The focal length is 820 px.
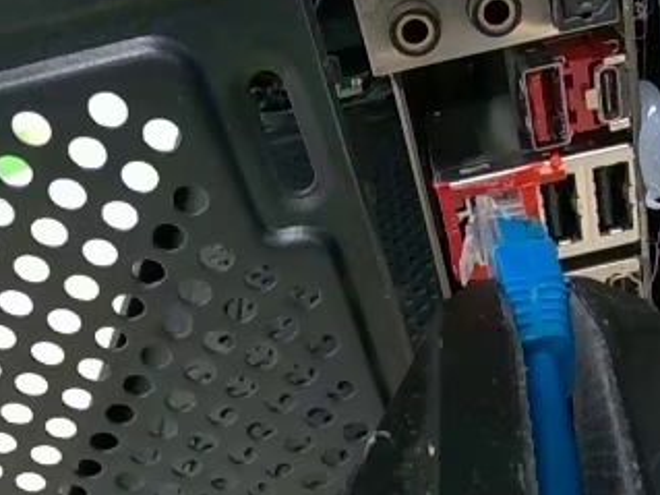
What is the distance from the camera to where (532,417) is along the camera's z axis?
0.081 metres

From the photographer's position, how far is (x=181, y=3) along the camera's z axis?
10.5 centimetres

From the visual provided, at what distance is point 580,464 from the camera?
0.248 feet

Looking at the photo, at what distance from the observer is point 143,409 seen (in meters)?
0.142

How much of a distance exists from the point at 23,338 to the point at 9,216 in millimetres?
22

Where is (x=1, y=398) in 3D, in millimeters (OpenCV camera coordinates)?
(-52, 24, 140)

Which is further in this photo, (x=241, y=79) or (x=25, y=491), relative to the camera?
(x=25, y=491)

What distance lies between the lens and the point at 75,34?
107 mm

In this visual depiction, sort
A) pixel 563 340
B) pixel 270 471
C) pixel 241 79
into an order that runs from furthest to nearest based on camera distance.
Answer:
1. pixel 270 471
2. pixel 241 79
3. pixel 563 340

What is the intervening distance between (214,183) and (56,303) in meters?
0.032

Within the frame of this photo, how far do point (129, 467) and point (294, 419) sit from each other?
0.031 m

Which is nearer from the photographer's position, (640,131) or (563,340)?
(563,340)

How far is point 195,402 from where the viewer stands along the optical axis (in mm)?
142

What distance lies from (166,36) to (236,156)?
0.062 feet

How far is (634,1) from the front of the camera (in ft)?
0.355

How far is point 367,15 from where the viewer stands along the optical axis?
0.349 ft

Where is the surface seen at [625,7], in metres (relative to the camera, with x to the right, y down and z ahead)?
(0.041, -0.034, 0.109)

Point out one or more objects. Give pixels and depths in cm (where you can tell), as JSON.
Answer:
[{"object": "black computer tower", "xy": [44, 152], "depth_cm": 11.5}, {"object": "blue ethernet cable", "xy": [547, 417]}]
